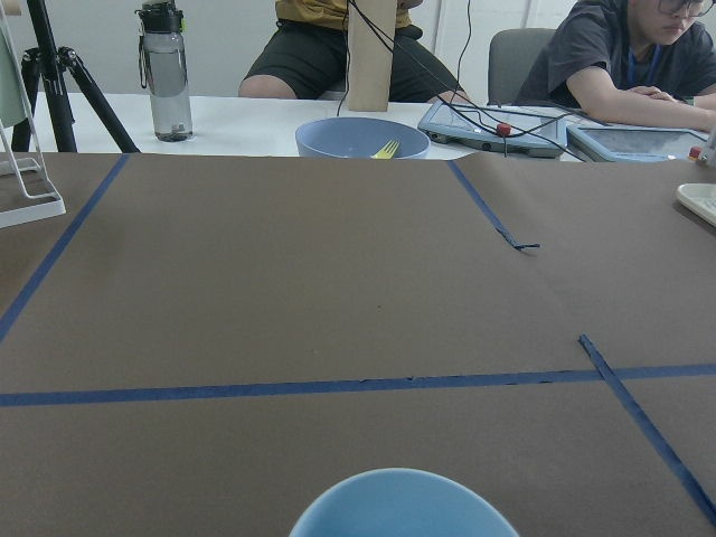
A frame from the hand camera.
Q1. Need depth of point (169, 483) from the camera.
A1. Approx. 26.1 centimeters.

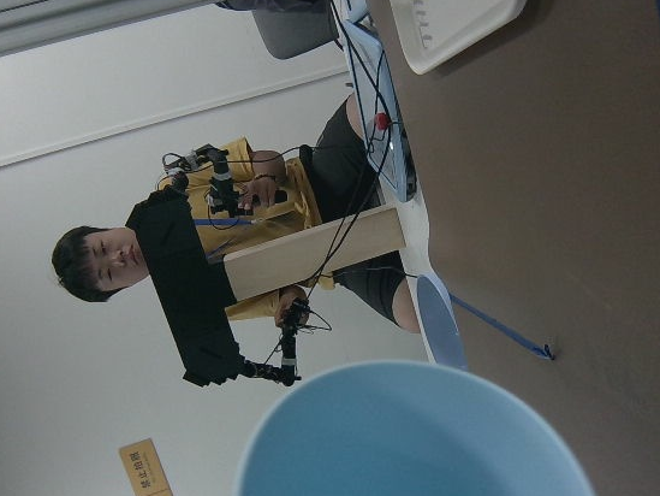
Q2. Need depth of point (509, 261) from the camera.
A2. Approx. 44.4 centimeters.

